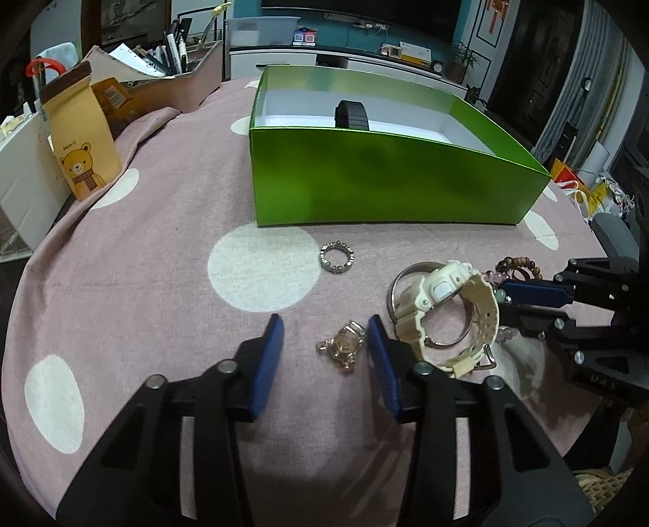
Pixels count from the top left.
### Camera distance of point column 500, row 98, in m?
about 1.893 meters

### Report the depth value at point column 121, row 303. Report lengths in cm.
about 11.7 centimeters

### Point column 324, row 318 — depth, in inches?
about 5.3 inches

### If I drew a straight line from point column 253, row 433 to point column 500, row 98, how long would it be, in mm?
about 3348 millimeters

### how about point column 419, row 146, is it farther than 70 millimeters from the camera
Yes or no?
yes

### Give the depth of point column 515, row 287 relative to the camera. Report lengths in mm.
about 135 millimeters

